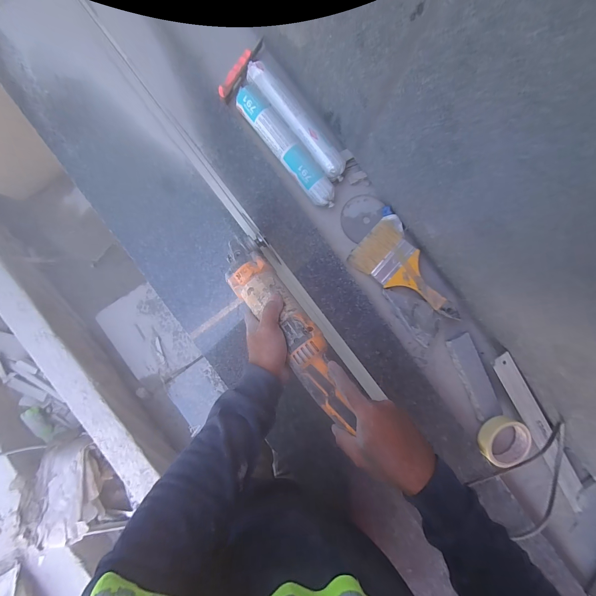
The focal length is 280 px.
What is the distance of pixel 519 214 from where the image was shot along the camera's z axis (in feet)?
1.119

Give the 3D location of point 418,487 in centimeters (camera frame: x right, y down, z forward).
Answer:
(12.2, 19.1, 28.6)

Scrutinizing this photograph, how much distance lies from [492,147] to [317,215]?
30.0 cm

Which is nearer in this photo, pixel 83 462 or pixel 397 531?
pixel 397 531

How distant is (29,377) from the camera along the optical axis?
46.61 inches

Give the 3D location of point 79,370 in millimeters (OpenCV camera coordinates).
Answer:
(-783, 259, 1015)

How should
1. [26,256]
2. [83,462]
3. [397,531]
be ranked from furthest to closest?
[26,256] > [83,462] > [397,531]

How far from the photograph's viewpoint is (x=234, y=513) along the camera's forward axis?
306 millimetres

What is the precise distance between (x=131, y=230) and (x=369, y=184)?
18.22 inches

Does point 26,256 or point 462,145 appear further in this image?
point 26,256

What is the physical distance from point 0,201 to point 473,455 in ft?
5.604

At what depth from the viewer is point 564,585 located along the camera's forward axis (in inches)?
20.52

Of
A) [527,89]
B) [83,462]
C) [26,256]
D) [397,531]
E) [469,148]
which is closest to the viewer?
[527,89]

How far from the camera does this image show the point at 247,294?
1.409 ft

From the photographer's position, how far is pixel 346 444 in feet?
1.104

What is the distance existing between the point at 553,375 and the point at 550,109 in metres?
0.414

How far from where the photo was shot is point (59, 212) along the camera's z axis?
1159 mm

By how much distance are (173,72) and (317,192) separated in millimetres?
359

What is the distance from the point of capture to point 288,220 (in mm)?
541

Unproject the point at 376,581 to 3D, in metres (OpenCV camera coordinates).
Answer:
(0.080, 0.289, 0.289)

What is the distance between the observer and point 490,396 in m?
0.551

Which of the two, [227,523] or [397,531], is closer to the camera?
[227,523]

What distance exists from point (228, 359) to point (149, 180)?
36.2cm
